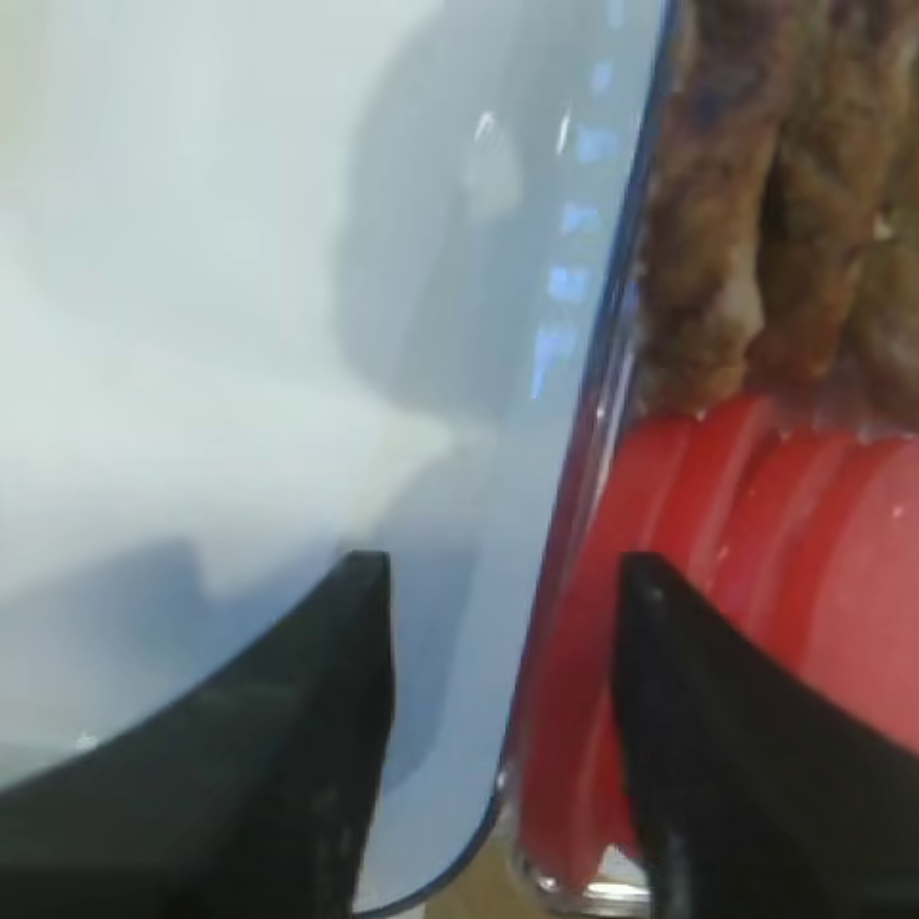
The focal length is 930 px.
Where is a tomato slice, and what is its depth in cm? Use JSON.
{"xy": [563, 812], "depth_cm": 13.8}
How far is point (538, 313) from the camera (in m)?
0.189
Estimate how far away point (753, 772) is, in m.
0.068
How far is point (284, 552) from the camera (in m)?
0.186
